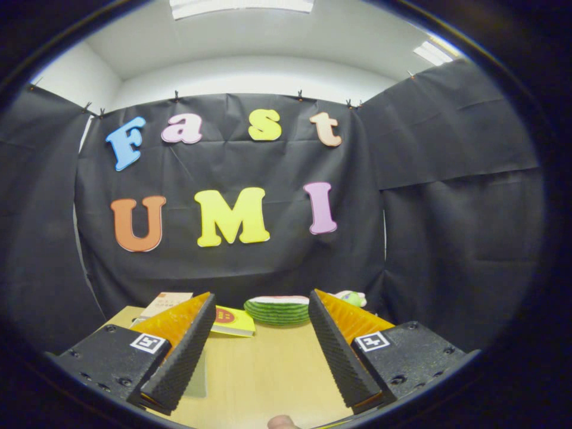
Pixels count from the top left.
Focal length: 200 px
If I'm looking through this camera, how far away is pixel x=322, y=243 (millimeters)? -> It's roughly 1034 millimeters from the lens.
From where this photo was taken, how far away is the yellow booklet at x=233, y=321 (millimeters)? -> Around 620 millimeters.
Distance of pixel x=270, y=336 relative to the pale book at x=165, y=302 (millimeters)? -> approx 456 millimeters
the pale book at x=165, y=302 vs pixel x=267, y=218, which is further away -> I think pixel x=267, y=218.
